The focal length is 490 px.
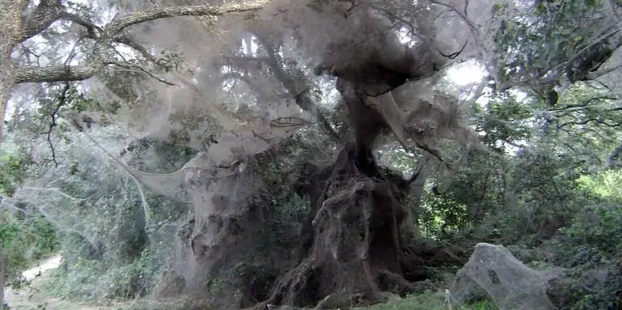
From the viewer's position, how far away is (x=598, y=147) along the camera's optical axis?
393 inches

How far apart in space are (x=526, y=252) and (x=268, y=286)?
4431 mm

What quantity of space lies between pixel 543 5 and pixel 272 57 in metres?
4.23

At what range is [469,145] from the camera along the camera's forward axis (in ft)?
30.3

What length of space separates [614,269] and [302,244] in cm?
533

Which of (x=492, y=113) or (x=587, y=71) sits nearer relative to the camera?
(x=587, y=71)

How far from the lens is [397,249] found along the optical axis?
8953 mm

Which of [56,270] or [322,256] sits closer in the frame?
[322,256]

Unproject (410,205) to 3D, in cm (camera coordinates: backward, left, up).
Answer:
(-1105, -224, -115)

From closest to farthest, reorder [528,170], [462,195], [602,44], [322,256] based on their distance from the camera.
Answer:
[602,44] < [322,256] < [528,170] < [462,195]

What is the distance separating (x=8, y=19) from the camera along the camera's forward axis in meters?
4.24

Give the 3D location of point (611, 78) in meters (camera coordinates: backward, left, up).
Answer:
(-7.13, -4.38, 1.11)

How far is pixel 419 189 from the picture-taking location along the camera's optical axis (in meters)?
11.8

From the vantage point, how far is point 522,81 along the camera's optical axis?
6062 millimetres

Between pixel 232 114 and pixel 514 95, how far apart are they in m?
7.21

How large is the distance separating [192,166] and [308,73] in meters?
2.59

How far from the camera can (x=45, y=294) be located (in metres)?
12.0

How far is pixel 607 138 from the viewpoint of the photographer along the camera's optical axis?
10.1 meters

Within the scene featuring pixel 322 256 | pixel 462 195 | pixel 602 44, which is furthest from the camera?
pixel 462 195

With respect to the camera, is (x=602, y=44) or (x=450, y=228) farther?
(x=450, y=228)

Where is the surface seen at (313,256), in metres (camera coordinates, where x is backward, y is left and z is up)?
(-8.20, -0.03, -1.71)

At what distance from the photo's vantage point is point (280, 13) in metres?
7.22

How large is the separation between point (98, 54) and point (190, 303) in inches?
182
